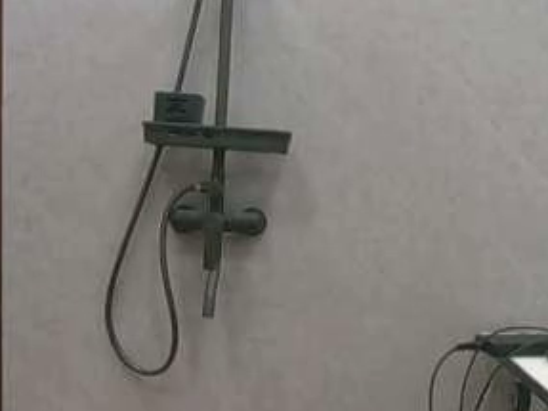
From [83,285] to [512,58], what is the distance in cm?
100.1

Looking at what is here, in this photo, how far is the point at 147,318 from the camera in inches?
62.21

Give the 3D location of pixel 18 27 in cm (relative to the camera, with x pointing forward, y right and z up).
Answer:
(154.9, -49.1, 34.1)

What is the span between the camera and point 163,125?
1432 mm

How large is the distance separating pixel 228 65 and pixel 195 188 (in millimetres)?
246

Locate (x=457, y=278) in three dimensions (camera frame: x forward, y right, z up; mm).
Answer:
(1562, 391, -154)

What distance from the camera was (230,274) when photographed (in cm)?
157.5

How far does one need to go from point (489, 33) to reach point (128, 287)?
0.908 metres

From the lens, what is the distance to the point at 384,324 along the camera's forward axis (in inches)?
61.82

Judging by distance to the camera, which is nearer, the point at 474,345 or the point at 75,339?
the point at 474,345

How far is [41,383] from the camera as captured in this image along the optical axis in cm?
159.0

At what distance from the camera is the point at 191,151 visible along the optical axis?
155.5cm

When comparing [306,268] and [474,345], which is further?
[306,268]

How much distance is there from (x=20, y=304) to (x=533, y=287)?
3.513ft

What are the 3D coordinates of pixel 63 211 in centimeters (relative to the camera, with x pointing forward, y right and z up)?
(157.5, -41.9, -1.5)

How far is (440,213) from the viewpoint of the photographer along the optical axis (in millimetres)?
1558

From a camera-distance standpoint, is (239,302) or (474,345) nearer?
(474,345)

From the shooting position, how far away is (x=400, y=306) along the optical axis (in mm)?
1568

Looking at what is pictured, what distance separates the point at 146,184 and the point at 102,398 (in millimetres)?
458

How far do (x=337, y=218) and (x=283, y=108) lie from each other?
9.86 inches

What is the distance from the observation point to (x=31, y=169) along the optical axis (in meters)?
1.573
